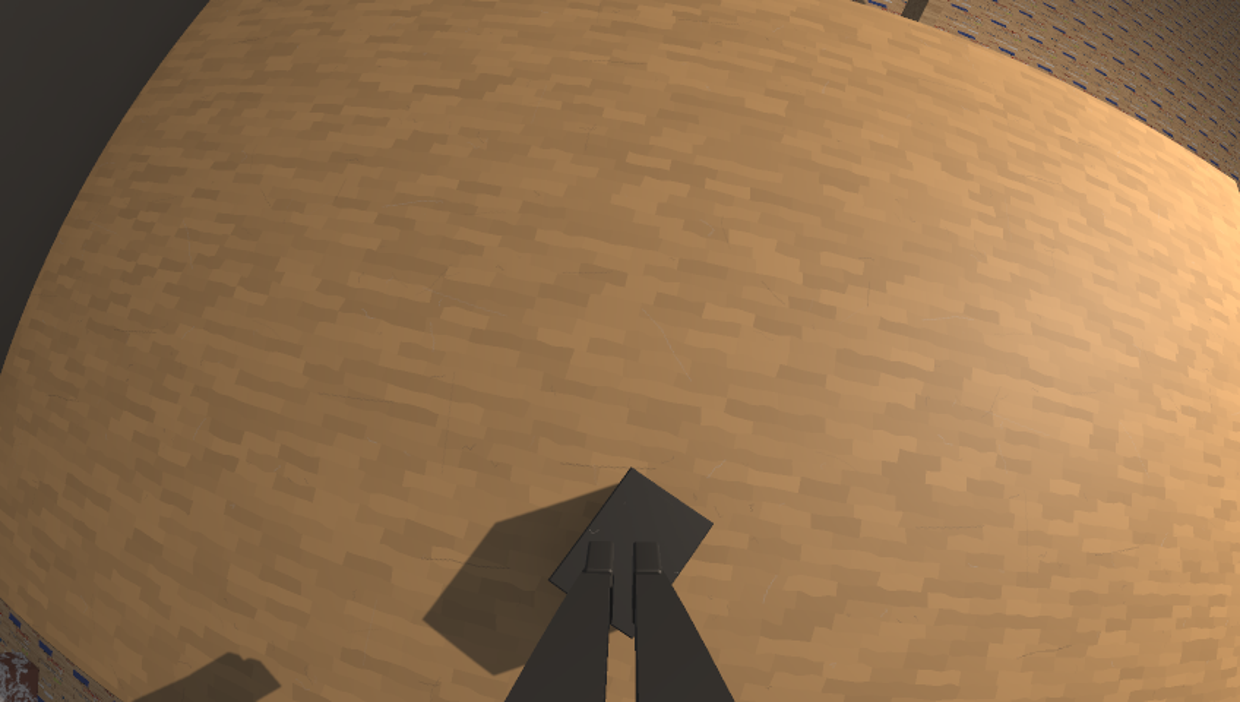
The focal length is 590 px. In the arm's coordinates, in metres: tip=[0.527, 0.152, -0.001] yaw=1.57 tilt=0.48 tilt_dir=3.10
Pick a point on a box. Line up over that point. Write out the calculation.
Box: pixel (629, 524)
Going straight down, the gripper lands at: (619, 562)
Gap right in the image ~ 0.004 m
Gap up in the image ~ 0.017 m
Image right, in the arm's axes = (cos(yaw), sin(yaw)) = (cos(1.57), sin(1.57)) = (0.001, 1.000)
Image up, in the arm's axes = (-sin(yaw), cos(yaw)) = (-1.000, 0.001)
Move = gap right * image right + gap up * image up = 0.004 * (0.001, 1.000) + 0.017 * (-1.000, 0.001) = (-0.017, 0.004) m
Goal = tip + move = (0.527, 0.152) + (-0.017, 0.004) = (0.510, 0.156) m
Length of the move = sqrt((-0.017)**2 + 0.004**2) = 0.017 m
Lined up to begin with (within 0.02 m)? 0.017 < 0.02, so yes
